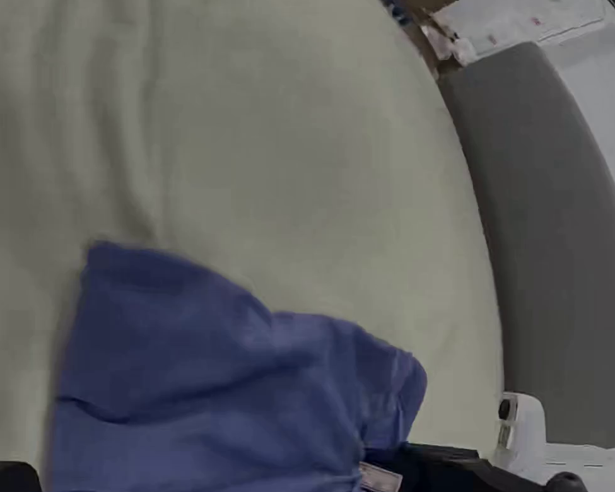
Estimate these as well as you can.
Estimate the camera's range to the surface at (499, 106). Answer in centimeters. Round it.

124 centimeters

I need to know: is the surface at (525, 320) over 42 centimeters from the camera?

Yes

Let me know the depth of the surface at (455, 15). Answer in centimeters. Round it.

653 centimeters

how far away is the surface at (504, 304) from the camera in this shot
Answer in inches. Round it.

40 inches

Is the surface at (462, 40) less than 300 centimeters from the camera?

No

